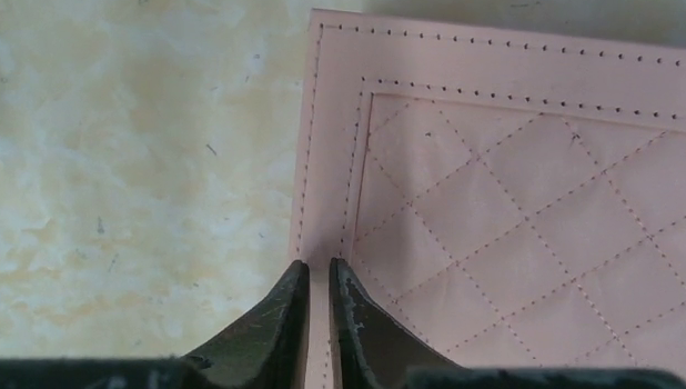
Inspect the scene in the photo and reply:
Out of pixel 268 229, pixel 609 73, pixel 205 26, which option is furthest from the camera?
pixel 268 229

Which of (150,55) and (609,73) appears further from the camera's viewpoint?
(150,55)

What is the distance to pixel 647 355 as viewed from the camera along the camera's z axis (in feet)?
0.47

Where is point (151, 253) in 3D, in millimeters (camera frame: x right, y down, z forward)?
(-116, 36, 286)

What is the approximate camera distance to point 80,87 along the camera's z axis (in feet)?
0.86

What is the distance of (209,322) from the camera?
294 mm

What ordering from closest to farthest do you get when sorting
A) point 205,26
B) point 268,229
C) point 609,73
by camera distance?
point 609,73
point 205,26
point 268,229

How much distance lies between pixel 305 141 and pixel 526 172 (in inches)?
2.45

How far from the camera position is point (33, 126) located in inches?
10.79

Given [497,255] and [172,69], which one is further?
[172,69]

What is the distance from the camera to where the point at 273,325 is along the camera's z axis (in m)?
0.09

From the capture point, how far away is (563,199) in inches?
5.28

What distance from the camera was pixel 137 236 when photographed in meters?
0.28

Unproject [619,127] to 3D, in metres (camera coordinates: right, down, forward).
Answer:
(0.072, -0.017, 0.126)

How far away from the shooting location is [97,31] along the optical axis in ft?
0.83

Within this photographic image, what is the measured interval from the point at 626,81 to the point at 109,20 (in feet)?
0.79

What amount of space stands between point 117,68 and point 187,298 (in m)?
0.14

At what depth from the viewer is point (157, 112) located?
260 mm

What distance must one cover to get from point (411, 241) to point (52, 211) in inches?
9.68

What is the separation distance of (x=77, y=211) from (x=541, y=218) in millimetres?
264

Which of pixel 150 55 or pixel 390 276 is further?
pixel 150 55

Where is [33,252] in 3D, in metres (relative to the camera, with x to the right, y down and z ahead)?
(-0.199, 0.037, 0.300)

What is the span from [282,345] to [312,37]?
0.269 feet
